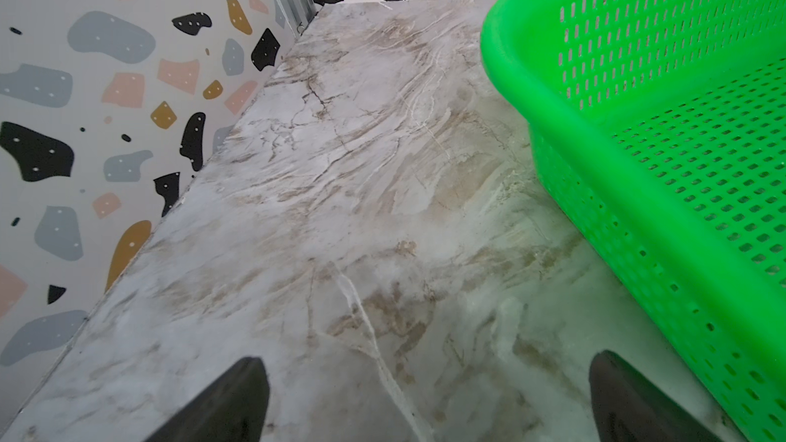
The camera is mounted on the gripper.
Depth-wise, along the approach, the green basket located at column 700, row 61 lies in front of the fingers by 190 mm.
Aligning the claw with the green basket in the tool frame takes 197 mm right and 51 mm up.
